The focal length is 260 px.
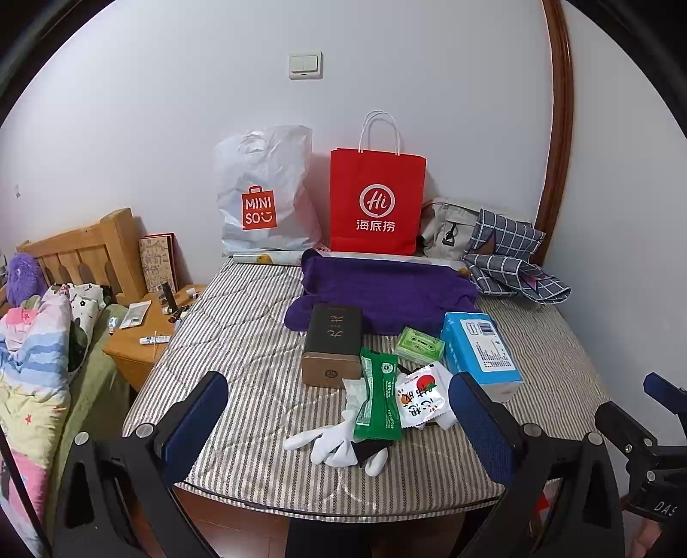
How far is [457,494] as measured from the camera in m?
0.231

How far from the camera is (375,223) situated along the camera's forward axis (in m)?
0.635

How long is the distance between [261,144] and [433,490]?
2.278ft

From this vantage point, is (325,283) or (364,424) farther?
(325,283)

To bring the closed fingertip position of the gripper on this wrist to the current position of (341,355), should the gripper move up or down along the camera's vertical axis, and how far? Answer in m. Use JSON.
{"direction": "down", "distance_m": 0.039}

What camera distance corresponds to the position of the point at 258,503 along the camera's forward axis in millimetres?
224

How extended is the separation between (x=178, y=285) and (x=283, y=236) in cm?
53.6

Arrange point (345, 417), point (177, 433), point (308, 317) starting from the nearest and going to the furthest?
point (177, 433), point (345, 417), point (308, 317)

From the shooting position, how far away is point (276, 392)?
1.160ft

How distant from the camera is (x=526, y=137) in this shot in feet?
1.811

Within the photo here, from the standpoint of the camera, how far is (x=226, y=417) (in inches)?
12.27

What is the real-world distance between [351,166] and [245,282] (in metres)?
0.362

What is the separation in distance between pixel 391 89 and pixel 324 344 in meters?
0.654

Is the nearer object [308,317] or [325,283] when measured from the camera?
[308,317]

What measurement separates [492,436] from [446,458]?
27.4 centimetres

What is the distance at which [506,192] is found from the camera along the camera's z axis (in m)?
0.670

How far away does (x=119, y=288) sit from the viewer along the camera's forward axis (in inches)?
31.49

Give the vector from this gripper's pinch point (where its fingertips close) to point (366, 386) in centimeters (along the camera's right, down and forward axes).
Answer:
(3.4, 7.4, 18.3)

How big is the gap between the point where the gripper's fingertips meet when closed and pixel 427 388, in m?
0.193

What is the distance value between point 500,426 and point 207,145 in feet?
2.795

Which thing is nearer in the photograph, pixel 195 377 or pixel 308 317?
pixel 195 377

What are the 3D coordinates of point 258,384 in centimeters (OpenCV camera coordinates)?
(-11.9, 12.7, 36.3)

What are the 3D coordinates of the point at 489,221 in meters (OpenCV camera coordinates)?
(0.377, -0.193, 0.570)

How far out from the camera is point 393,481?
0.253 m

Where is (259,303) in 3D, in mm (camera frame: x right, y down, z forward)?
(-161, 11, 521)

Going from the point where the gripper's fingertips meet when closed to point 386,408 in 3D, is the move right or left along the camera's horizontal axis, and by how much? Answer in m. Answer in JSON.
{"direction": "right", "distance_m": 0.054}

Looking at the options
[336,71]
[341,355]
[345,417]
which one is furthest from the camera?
[336,71]
